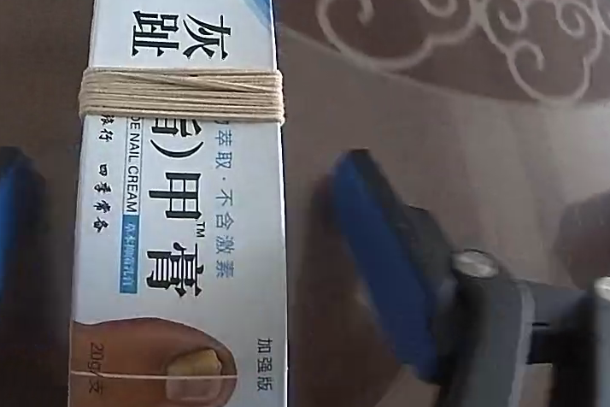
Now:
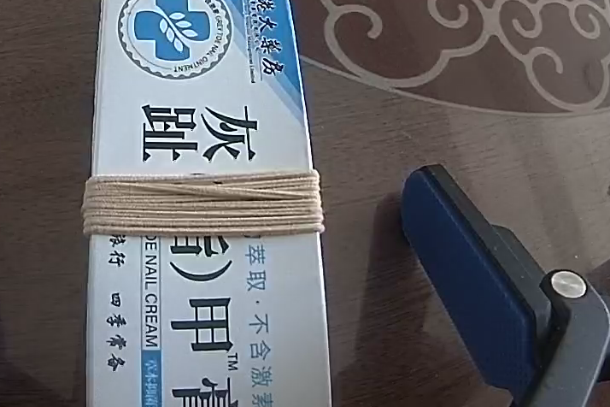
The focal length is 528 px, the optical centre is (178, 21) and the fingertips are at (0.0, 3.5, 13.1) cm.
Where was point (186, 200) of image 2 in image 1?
[166, 88]
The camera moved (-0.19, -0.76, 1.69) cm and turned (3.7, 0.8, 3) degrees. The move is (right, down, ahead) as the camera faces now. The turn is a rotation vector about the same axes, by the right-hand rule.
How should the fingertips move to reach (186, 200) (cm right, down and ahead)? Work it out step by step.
Match in image 1: (166, 88)
Lens distortion: too large to triangulate
Estimated depth ≈ 8.8 cm
Right of the camera = (x - centre x) × depth / focal length = (186 - 178) × 8.8 / 528 = 0.1 cm
Down from the camera = (y - centre y) × depth / focal length = (200 - 21) × 8.8 / 528 = 3.0 cm
From the fingertips = (right, down, depth) - fingertips = (0.1, 3.0, 8.8) - (0.0, 3.5, 13.1) = (0.1, -0.5, -4.3) cm
Between the fingers? maybe
